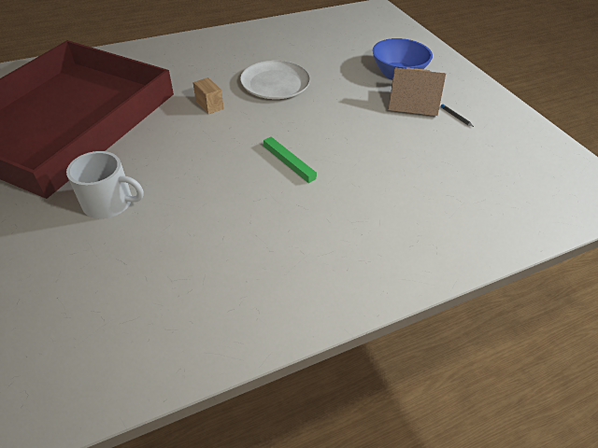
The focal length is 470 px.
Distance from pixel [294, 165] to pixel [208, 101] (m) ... 0.24
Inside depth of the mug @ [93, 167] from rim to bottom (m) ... 0.07
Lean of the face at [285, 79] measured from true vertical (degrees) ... 90
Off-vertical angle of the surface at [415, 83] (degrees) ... 28
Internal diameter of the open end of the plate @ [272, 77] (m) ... 0.15
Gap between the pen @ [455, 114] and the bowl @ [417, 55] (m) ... 0.09
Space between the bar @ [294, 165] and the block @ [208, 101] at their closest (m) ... 0.15
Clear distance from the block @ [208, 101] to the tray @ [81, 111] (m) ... 0.06
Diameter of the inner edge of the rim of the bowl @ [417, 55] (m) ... 0.12
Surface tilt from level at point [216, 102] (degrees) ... 90
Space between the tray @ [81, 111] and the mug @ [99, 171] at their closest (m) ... 0.05
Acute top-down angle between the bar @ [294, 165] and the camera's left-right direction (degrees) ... 50
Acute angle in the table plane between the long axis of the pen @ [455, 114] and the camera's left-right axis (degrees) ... 56
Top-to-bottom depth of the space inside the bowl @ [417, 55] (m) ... 0.04
